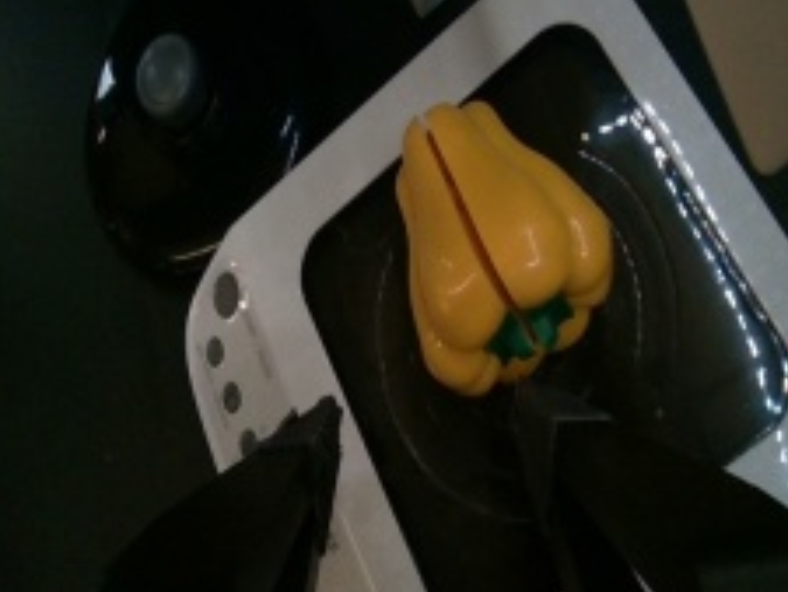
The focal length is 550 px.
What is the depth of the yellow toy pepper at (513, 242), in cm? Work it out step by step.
True size ≈ 4.8 cm
Opposite edges: (412, 256), (606, 231)
Size in pixels = √((606 − 412)² + (256 − 231)²) = 196 px
Depth = focal length × true size / size in pixels = 550 × 4.8 / 196 = 13.5 cm
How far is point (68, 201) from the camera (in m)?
0.25
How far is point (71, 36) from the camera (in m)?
0.26
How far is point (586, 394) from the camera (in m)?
0.16
